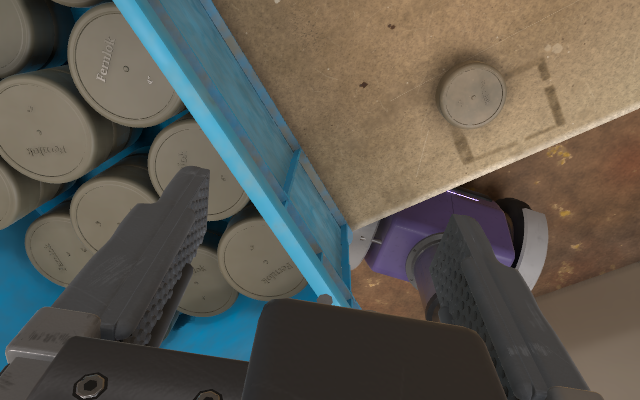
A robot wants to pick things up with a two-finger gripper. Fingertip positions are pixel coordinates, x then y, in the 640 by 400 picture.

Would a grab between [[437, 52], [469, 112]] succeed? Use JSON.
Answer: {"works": false, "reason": "finger_hits_object"}

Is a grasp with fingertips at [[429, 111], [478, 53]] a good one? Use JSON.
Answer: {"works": true}

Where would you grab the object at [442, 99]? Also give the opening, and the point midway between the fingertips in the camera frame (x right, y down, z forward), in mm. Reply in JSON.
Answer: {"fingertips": [[446, 124], [490, 61]], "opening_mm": 90, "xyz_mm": [188, -135, 519]}

